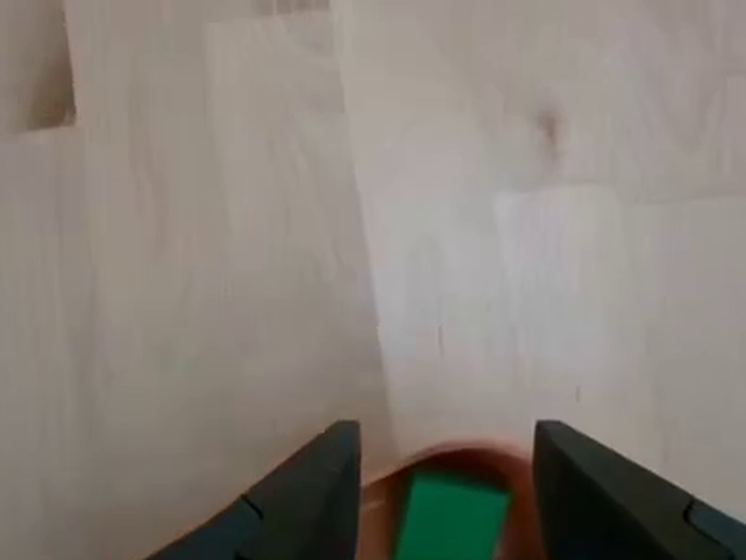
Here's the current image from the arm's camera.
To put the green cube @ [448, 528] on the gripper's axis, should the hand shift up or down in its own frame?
down
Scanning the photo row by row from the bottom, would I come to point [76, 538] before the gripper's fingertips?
yep
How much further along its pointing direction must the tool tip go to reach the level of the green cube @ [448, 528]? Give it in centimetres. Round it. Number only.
6
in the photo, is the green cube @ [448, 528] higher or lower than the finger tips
lower
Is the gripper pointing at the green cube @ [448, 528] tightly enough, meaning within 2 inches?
nope
